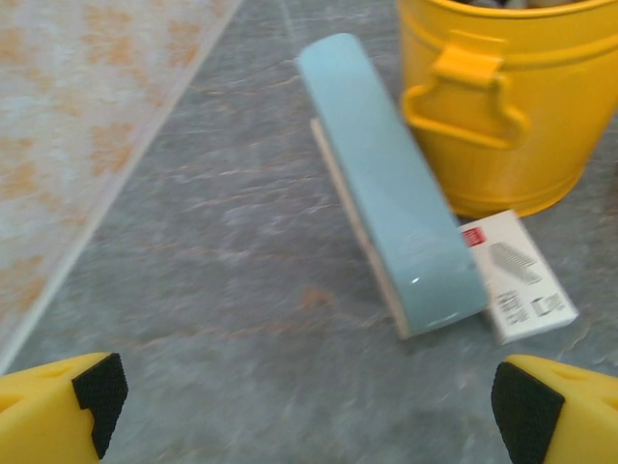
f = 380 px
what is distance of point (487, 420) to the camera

Roughly 156 millimeters.

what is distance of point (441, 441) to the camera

Roughly 157 millimeters.

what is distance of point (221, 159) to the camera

Roughly 267 millimeters.

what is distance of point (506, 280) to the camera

Roughly 165 millimeters.

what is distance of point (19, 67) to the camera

Roughly 260 millimeters.

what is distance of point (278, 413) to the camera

Roughly 179 millimeters.

